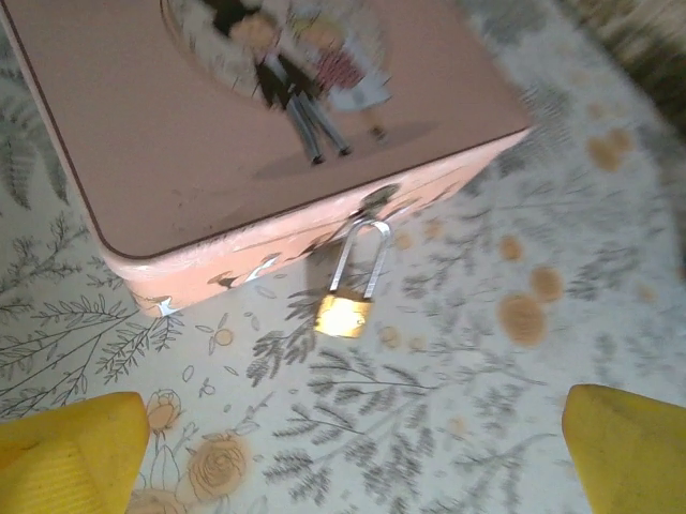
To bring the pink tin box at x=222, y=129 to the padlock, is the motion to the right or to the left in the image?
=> right
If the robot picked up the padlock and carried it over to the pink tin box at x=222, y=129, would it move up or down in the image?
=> up
